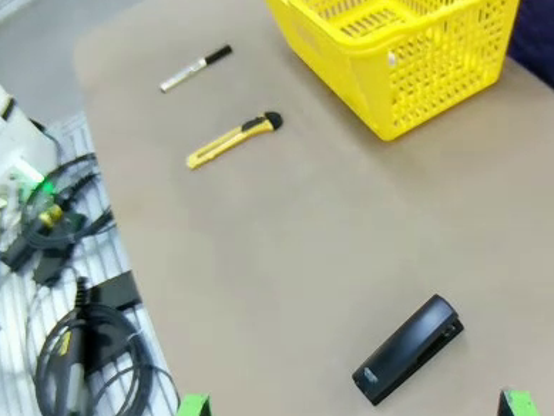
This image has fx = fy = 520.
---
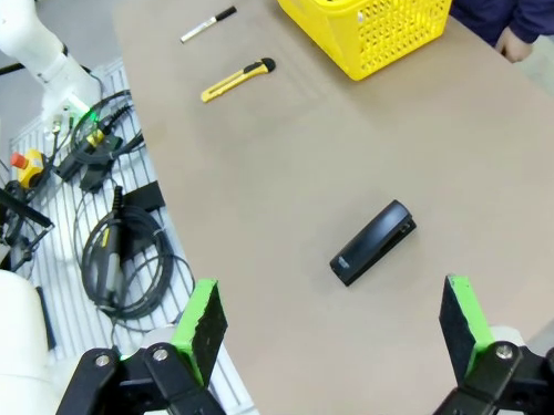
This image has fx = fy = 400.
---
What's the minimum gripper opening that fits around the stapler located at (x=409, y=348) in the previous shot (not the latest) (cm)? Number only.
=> 4.0
